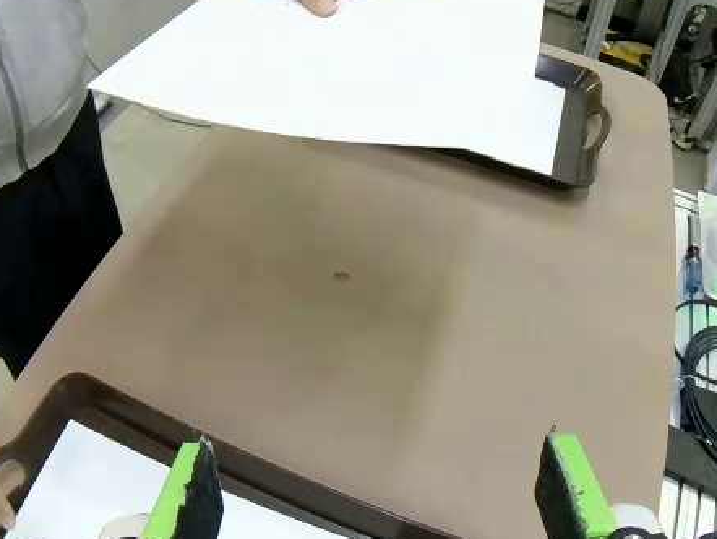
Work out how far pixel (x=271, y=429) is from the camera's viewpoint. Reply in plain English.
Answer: The camera is 19.1 inches from pixel (x=271, y=429).
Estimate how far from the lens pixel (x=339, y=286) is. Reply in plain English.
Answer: 22.9 inches, roughly.
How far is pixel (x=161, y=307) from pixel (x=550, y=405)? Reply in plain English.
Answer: I'd say 15.1 inches.
